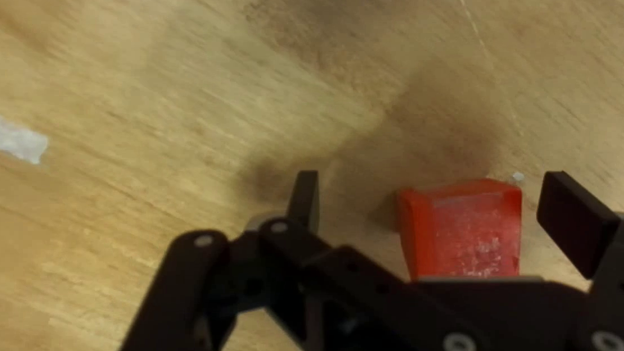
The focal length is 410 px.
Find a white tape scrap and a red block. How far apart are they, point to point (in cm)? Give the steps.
White tape scrap: pixel (20, 140), depth ≈ 15.8 cm
Red block: pixel (464, 227), depth ≈ 15.0 cm
Offset across the image ≈ 17.1 cm
Depth offset = 15.8 - 15.0 = 0.8 cm
Straight-line distance = sqrt(offset across the image^2 + depth offset^2) = sqrt(17.1^2 + 0.8^2) = 17.1 cm
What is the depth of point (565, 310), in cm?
8.7
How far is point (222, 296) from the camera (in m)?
0.11
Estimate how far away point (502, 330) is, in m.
0.08
